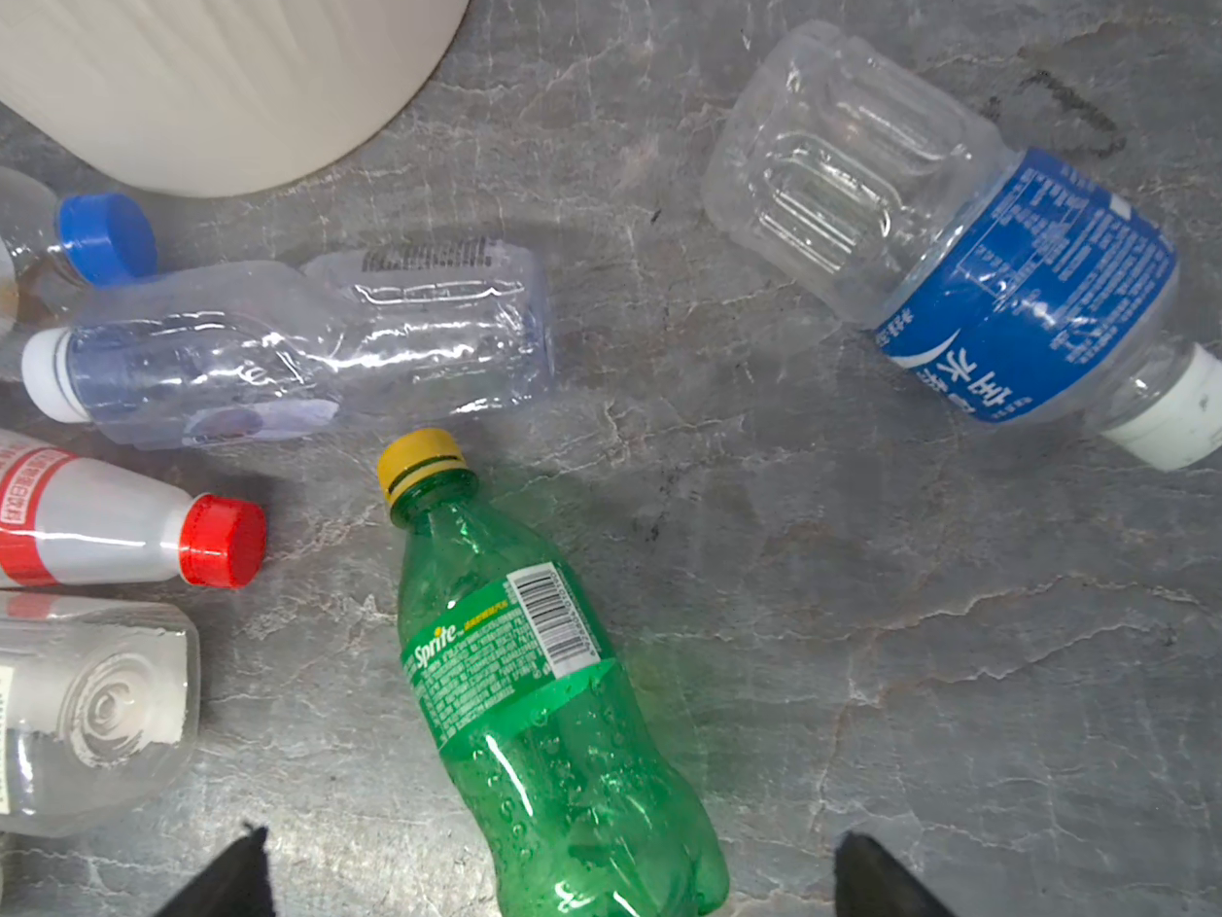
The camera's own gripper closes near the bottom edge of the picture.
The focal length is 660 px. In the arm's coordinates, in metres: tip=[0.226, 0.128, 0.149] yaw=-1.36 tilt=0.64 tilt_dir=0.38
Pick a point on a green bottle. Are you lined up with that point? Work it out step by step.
Green bottle: at (588, 816)
Going straight down, the gripper lands at: (580, 758)
Offset right in the image ≈ 0.002 m
Offset up in the image ≈ -0.013 m
Image right, in the arm's axes = (cos(yaw), sin(yaw)) = (cos(-1.36), sin(-1.36)) = (0.209, -0.978)
Image up, in the arm's axes = (-sin(yaw), cos(yaw)) = (0.978, 0.209)
Move = offset right × image right + offset up × image up = 0.002 × (0.209, -0.978) + (-0.013) × (0.978, 0.209) = (-0.012, -0.005) m
New position = tip + move = (0.226, 0.128) + (-0.012, -0.005) = (0.214, 0.123) m
Length of the move = √((-0.012)² + (-0.005)²) = 0.013 m
Lined up (within 0.02 m)? 0.013 < 0.02, so yes
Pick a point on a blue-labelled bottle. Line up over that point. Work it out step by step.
Blue-labelled bottle: at (1003, 272)
Going straight down, the gripper lands at: (580, 758)
Offset right in the image ≈ 0.116 m
Offset up in the image ≈ 0.119 m
Image right, in the arm's axes = (cos(yaw), sin(yaw)) = (cos(-1.36), sin(-1.36)) = (0.209, -0.978)
Image up, in the arm's axes = (-sin(yaw), cos(yaw)) = (0.978, 0.209)
Move = offset right × image right + offset up × image up = 0.116 × (0.209, -0.978) + 0.119 × (0.978, 0.209) = (0.141, -0.089) m
New position = tip + move = (0.226, 0.128) + (0.141, -0.089) = (0.367, 0.039) m
Length of the move = √(0.141² + (-0.089)²) = 0.167 m
Lined up to begin with (within 0.02 m)? 0.167 ≥ 0.02, so no
